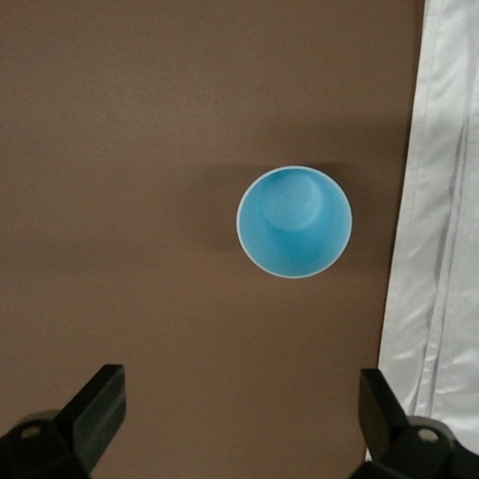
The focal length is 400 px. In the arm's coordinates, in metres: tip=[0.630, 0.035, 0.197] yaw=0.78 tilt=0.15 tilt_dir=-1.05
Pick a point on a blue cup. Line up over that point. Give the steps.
Blue cup: pixel (295, 220)
Going straight down, the gripper lands at: (265, 254)
Gap right in the image ≈ 0.026 m
Gap up in the image ≈ 0.031 m
Image right, in the arm's axes = (cos(yaw), sin(yaw)) = (cos(0.78), sin(0.78)) = (0.711, 0.703)
Image up, in the arm's axes = (-sin(yaw), cos(yaw)) = (-0.703, 0.711)
Move = gap right · image right + gap up · image up = 0.026 · (0.711, 0.703) + 0.031 · (-0.703, 0.711) = (-0.003, 0.040) m
New position = tip + move = (0.630, 0.035) + (-0.003, 0.040) = (0.627, 0.075) m
Length of the move = √((-0.003)² + 0.040²) = 0.040 m
Lined up before moving (within 0.02 m)? 0.040 ≥ 0.02, so no
